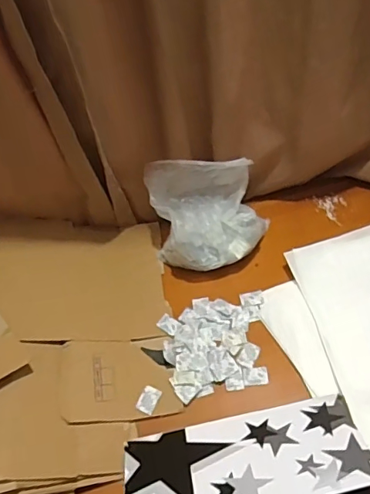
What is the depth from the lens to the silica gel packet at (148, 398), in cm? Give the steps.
Edge pixels: (154, 387), (142, 413)
True size parallel to the image plane ≈ 4.4 cm
Size in pixels = √((154 - 142)² + (413 - 387)²) = 29 px
Focal length ≈ 480 px
Depth = focal length × true size / size in pixels = 480 × 4.4 / 29 = 72.8 cm
